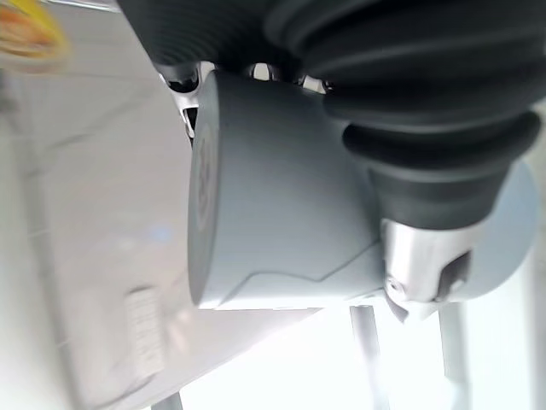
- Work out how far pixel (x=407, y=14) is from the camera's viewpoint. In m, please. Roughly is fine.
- 0.04 metres
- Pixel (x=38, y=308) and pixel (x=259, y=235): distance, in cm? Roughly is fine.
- 70 centimetres
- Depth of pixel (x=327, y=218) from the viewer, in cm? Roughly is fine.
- 8 centimetres
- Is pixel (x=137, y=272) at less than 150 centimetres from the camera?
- Yes
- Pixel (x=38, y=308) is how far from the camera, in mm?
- 547 millimetres
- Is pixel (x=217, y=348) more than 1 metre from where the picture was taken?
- No
